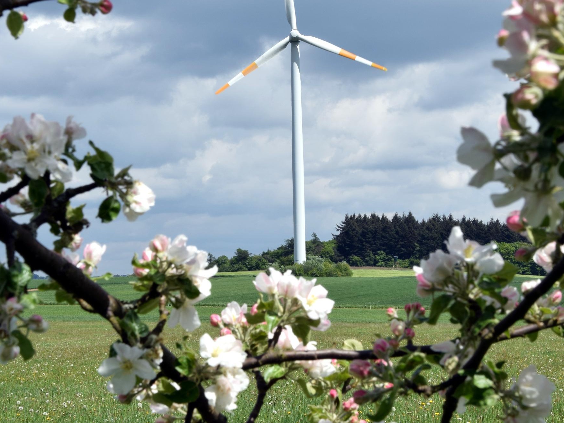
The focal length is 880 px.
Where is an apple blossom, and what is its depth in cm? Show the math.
Location: (37, 147)
Endpoints: (12, 123), (69, 179)
Span in pixels = sqrt((69 - 12)^2 + (179 - 123)^2) = 80 px
Actual span: about 6.1 cm
Depth = focal length * actual span / span in pixels = 880 * 6.1 / 80 = 67.1 cm
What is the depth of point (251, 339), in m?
0.698
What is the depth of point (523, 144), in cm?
63.4
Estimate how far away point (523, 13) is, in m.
0.634
